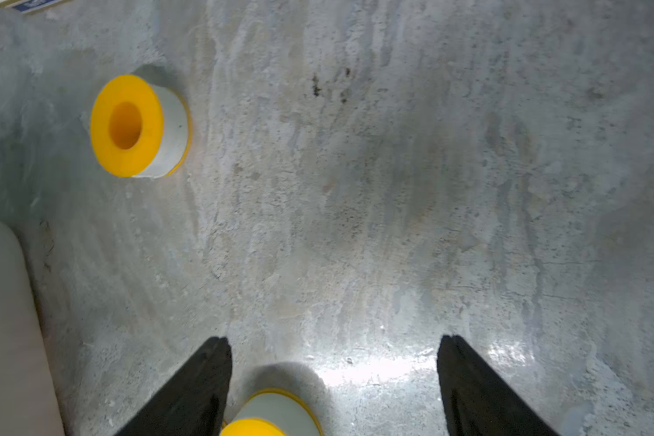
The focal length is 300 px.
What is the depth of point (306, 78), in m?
0.164
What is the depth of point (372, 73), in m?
0.153
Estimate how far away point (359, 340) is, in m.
0.155
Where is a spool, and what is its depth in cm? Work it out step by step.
Location: (125, 121)
Endpoints: (90, 124), (190, 128)
Size in pixels = √((190 - 90)² + (128 - 124)²) = 100 px
Physical size ≈ 6.0 cm
Distance from the camera = focal length × physical size / size in pixels = 300 × 6.0 / 100 = 18.0 cm
